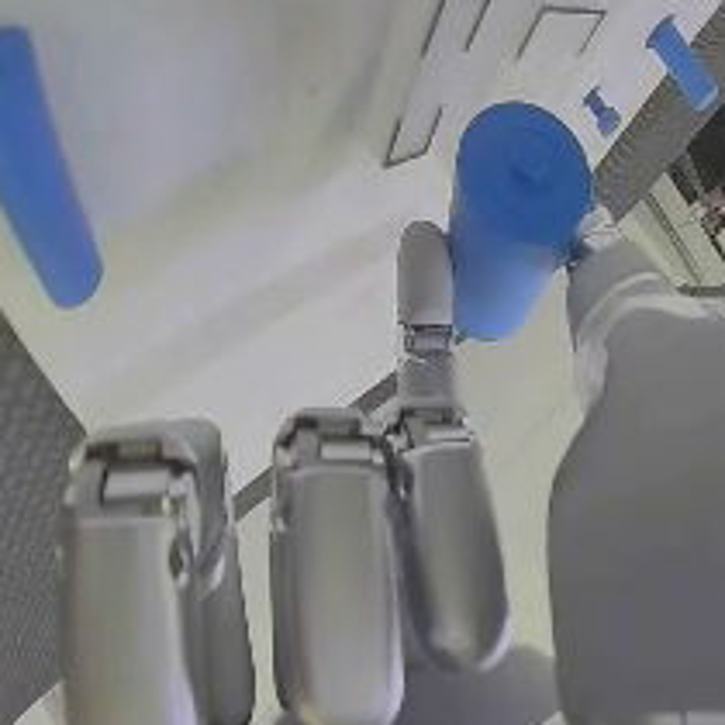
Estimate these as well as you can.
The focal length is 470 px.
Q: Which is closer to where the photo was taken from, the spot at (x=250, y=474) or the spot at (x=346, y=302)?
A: The spot at (x=346, y=302).
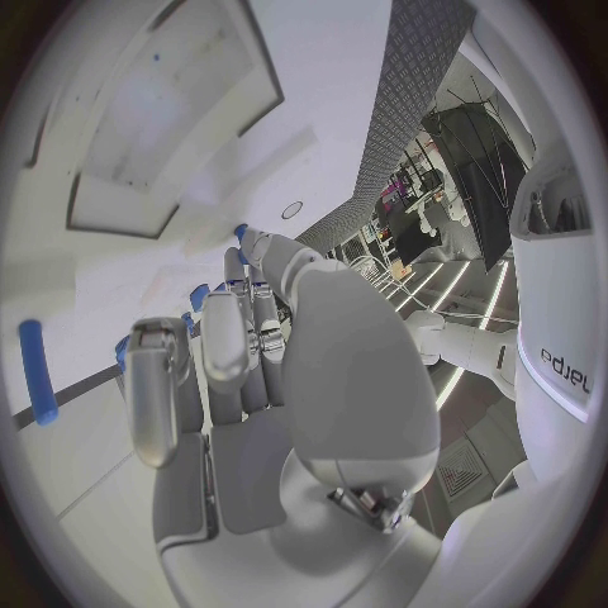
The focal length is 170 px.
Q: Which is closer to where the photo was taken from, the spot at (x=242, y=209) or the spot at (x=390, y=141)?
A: The spot at (x=242, y=209).
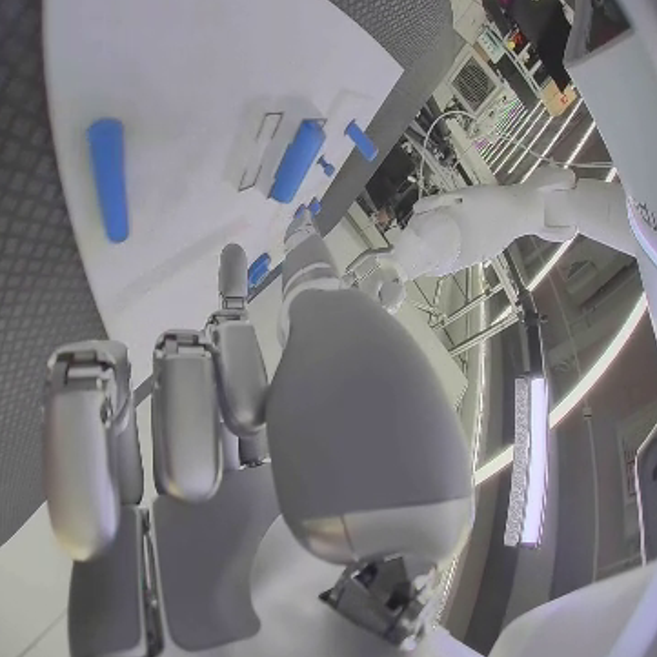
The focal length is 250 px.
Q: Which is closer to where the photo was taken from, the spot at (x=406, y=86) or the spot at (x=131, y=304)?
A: The spot at (x=131, y=304).
